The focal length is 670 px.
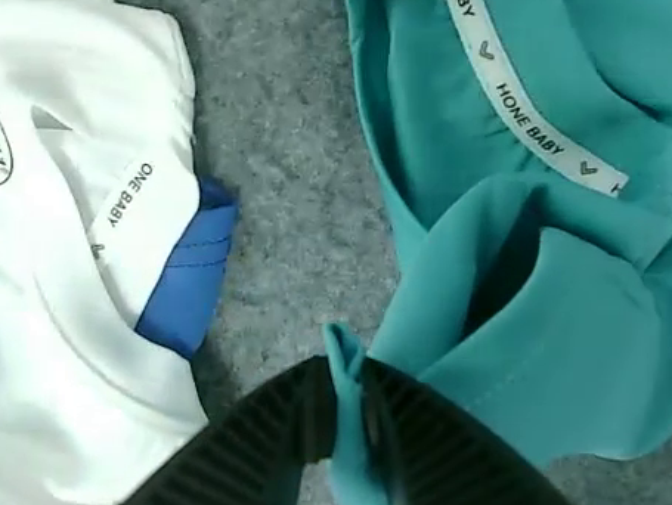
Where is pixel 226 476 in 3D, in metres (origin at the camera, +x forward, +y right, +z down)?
(0.097, -0.016, 0.032)

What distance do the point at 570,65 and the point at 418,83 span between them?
41mm

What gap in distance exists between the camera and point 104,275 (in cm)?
21.4

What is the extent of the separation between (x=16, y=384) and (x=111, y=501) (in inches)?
1.82

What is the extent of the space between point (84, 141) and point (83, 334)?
0.057m

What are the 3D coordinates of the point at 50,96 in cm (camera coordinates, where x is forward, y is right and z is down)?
(18.6, -7.6, -4.2)

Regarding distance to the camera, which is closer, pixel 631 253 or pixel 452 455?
pixel 452 455

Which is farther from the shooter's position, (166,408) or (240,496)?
(166,408)

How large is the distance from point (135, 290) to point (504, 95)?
126mm

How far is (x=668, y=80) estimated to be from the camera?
0.552ft

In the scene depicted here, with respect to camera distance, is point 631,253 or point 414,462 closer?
point 414,462

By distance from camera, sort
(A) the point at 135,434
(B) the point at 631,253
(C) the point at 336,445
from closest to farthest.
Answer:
(C) the point at 336,445 → (B) the point at 631,253 → (A) the point at 135,434

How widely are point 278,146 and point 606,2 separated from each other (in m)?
0.101

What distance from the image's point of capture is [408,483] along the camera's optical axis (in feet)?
0.316

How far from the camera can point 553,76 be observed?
0.172m

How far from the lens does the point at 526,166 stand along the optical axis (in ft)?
0.589

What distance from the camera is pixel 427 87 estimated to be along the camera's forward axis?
185 millimetres

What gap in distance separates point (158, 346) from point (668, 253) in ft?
0.493

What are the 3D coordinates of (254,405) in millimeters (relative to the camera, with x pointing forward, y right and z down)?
(114, -14, 26)

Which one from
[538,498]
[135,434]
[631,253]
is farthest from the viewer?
[135,434]

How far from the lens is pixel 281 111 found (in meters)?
0.206

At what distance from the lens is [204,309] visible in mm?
215

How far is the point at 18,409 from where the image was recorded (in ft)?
0.695
